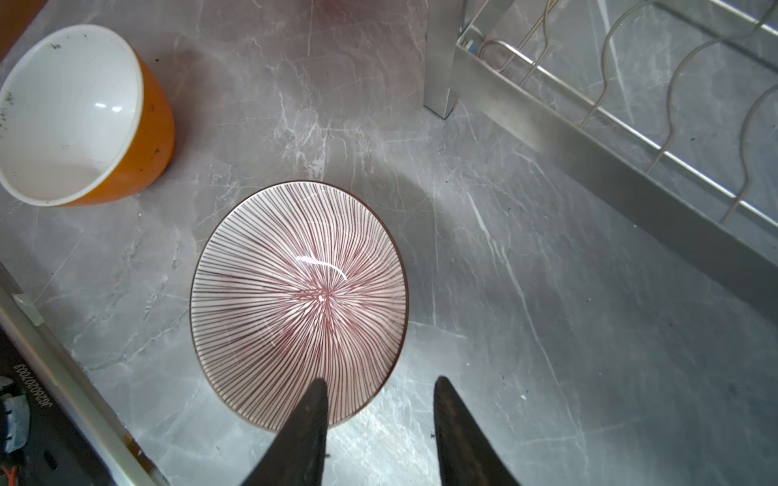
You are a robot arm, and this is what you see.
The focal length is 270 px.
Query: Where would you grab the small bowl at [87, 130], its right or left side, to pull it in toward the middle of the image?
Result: right
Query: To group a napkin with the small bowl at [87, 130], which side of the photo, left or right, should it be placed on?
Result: left
